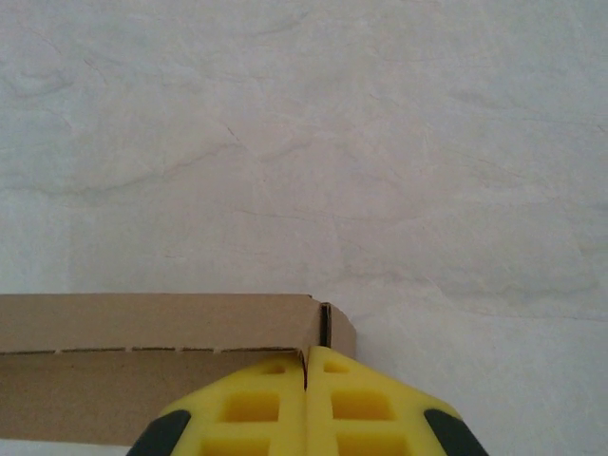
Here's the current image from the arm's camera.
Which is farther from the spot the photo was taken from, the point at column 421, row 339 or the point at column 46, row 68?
The point at column 46, row 68.
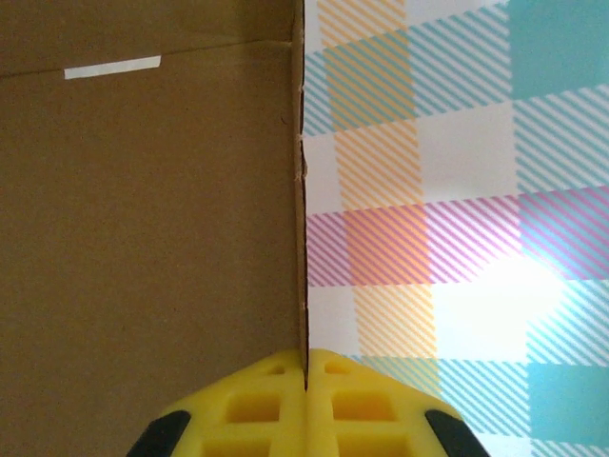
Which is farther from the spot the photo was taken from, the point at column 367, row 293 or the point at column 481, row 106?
The point at column 367, row 293.
